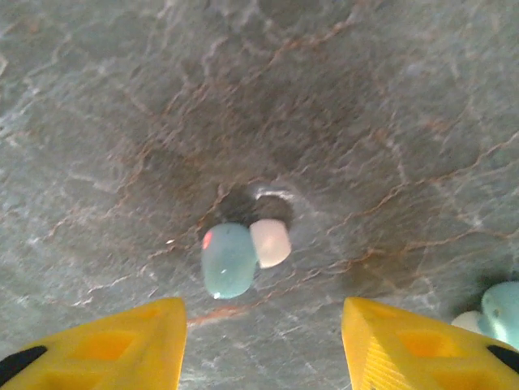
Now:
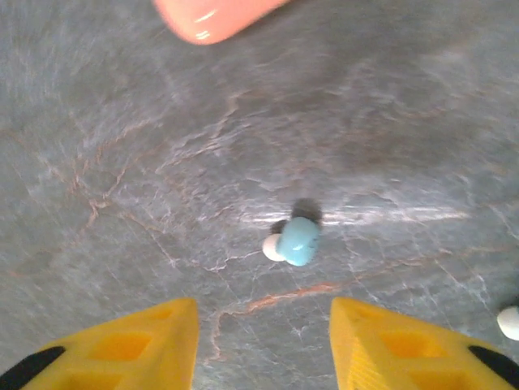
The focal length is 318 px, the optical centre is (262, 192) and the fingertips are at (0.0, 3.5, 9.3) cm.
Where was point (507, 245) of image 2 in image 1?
[456, 234]
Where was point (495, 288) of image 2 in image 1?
[445, 290]
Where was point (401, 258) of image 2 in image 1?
[319, 266]
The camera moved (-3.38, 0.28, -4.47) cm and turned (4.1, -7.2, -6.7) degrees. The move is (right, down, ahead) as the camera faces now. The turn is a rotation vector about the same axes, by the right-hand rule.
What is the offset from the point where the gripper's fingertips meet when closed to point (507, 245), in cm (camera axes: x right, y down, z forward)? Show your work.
In image 1: (456, 234)
Lens distortion: small
With the camera's turn undone = (456, 234) rotated by (-4.1, 7.2, 6.7) degrees = (511, 290)
Shift in y = 290 - 245 = 45 px
Pixels from centre = 290 - 192 = 98 px
Depth = (focal length * move down - pixels from centre * move ahead) / shift = (318 * 0.28 - 98 * (-4.47)) / 45 = (89.04 - (-438.06)) / 45 = 527.1 / 45 = 11.7 cm
Right of the camera = (x - centre x) * depth / focal length = (507 - 262) * 11.7 / 318 = 9.0 cm
Down from the camera = (y - centre y) * depth / focal length = (245 - 192) * 11.7 / 318 = 1.9 cm
Offset = (right, down, depth) - fingertips = (9.0, 1.9, 11.7) - (0.0, 3.5, 9.3) = (9.0, -1.6, 2.4) cm
Between the fingers? no
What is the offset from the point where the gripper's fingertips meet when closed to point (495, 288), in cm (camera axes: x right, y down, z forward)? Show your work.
In image 1: (445, 290)
Lens distortion: small
With the camera's turn undone = (445, 290) rotated by (-4.1, 7.2, 6.7) degrees = (493, 351)
Shift in y = 351 - 288 = 63 px
Pixels from centre = 351 - 192 = 159 px
Depth = (focal length * move down - pixels from centre * move ahead) / shift = (318 * 0.28 - 159 * (-4.47)) / 63 = (89.04 - (-710.73)) / 63 = 799.77 / 63 = 12.7 cm
Right of the camera = (x - centre x) * depth / focal length = (495 - 262) * 12.7 / 318 = 9.3 cm
Down from the camera = (y - centre y) * depth / focal length = (288 - 192) * 12.7 / 318 = 3.8 cm
Offset = (right, down, depth) - fingertips = (9.3, 3.8, 12.7) - (0.0, 3.5, 9.3) = (9.3, 0.3, 3.4) cm
Between the fingers? no
